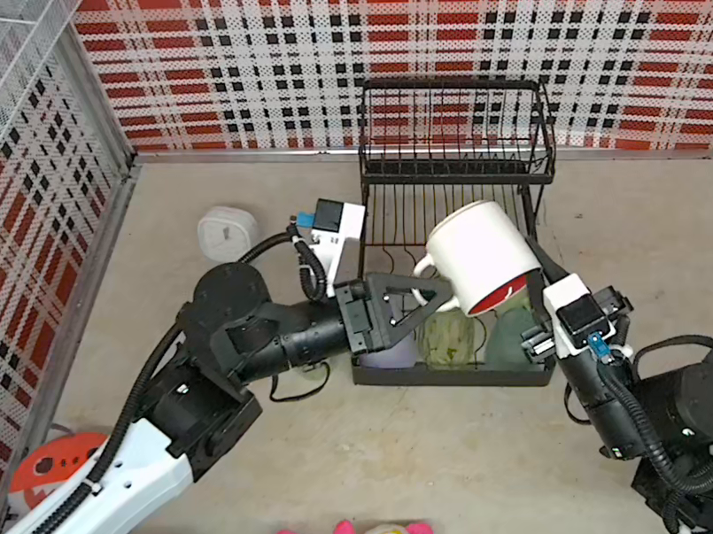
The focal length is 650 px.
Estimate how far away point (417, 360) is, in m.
0.930
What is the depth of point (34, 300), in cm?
99.2
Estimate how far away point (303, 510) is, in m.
0.842
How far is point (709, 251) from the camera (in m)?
1.100
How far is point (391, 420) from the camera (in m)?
0.907
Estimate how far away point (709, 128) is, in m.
1.232
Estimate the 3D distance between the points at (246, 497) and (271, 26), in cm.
71.6
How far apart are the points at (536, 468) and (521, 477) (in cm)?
2.4
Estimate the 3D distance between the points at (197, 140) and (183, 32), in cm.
25.0
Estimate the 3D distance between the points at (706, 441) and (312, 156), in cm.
95.5
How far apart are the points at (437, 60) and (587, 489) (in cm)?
71.6
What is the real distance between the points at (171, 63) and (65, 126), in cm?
20.3
